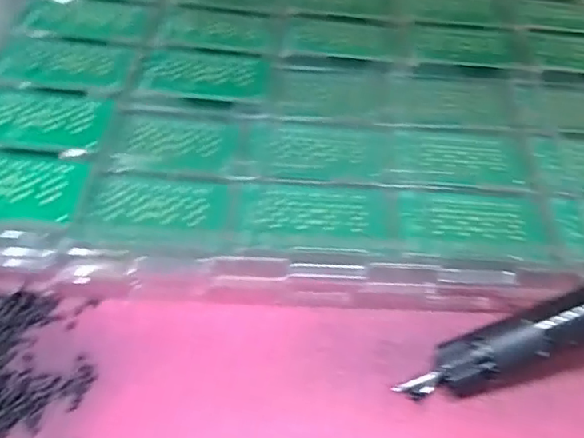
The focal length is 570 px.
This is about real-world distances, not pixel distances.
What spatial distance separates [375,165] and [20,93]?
0.944 feet

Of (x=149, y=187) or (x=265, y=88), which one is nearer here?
(x=149, y=187)

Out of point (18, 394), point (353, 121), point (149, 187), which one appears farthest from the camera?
point (353, 121)

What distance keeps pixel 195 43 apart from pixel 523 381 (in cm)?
38.5

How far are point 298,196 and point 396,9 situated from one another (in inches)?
10.38

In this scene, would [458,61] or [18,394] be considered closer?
[18,394]

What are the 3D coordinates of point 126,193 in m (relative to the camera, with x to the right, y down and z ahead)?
(-0.118, -0.019, 0.422)

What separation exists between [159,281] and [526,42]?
404 mm

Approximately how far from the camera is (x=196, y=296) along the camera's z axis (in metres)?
0.386

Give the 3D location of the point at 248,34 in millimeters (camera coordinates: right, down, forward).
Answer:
(-39, -172, 529)

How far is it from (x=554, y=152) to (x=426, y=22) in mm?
189

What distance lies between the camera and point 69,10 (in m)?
0.538

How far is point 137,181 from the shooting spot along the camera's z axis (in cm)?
42.9

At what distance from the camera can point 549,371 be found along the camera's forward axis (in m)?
0.368

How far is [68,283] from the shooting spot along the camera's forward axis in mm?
399

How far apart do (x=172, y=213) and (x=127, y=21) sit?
223 millimetres

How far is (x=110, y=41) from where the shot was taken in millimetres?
513

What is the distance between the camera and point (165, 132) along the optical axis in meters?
0.461

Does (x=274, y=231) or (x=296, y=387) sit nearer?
(x=296, y=387)

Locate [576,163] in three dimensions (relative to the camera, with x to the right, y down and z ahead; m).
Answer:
(0.233, -0.046, 0.450)

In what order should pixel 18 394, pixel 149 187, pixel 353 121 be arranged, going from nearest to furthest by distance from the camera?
pixel 18 394 → pixel 149 187 → pixel 353 121

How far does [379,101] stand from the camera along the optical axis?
496 millimetres

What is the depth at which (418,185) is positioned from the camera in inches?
17.19
